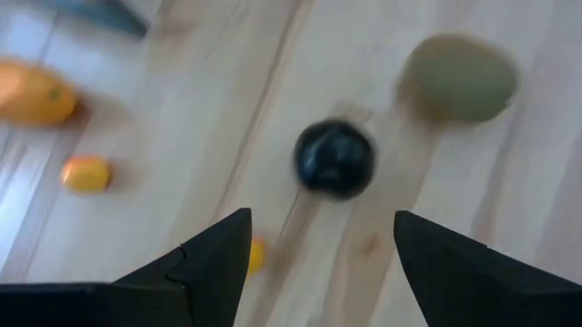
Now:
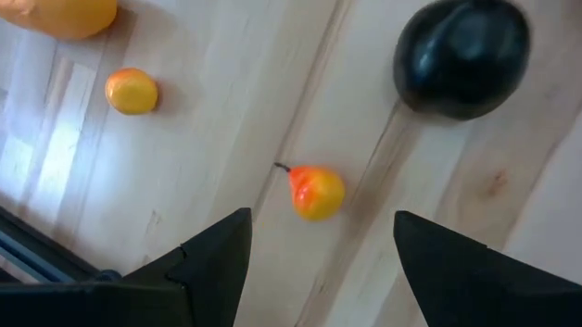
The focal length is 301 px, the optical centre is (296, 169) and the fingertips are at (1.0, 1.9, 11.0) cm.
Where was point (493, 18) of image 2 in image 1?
[349, 140]
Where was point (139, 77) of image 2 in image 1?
[93, 163]
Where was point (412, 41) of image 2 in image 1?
[303, 148]
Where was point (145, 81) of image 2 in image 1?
[99, 165]
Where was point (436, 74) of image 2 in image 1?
[318, 171]
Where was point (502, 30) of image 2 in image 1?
[355, 146]
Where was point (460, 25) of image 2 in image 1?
[331, 143]
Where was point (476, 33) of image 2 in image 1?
[341, 148]
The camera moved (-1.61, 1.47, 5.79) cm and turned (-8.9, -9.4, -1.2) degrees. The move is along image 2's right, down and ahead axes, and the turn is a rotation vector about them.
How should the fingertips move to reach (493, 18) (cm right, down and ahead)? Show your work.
In image 1: (349, 140)
Lens distortion: small
Corrected for the turn = (349, 140) rotated by (8.9, 9.4, 1.2) degrees = (405, 91)
Disparity in x = 405 − 493 = -88 px
Pixels from centre = 405 − 296 = 109 px
Depth = (focal length × move right − pixels from centre × move ahead) / disparity = (301 × (-1.61) − 109 × 5.79) / (-88) = (-484.61 − 631.11) / (-88) = -1115.72 / (-88) = 12.7 cm
Right of the camera ≈ 8.4 cm
Down from the camera ≈ -6.5 cm
Offset = (right, down, depth) − fingertips = (8.4, -6.5, 12.7) − (1.0, 1.9, 11.0) = (7.4, -8.4, 1.7) cm
Would the fingertips close on that exact spot? no
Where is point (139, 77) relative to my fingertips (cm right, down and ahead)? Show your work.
In image 1: (93, 163)
Lens distortion: small
Corrected for the turn = (93, 163) rotated by (8.9, 9.4, 1.2) degrees = (156, 115)
Disparity in y = 115 − 77 = 38 px
Pixels from centre = 115 − 169 = -54 px
Depth = (focal length × move down − pixels from centre × move ahead) / disparity = (301 × 1.47 − (-54) × 5.79) / 38 = (442.47 − (-312.66)) / 38 = 755.13 / 38 = 19.9 cm
Right of the camera ≈ -10.5 cm
Down from the camera ≈ -6.2 cm
Offset = (right, down, depth) − fingertips = (-10.5, -6.2, 19.9) − (1.0, 1.9, 11.0) = (-11.5, -8.1, 8.9) cm
Would the fingertips close on that exact spot? no
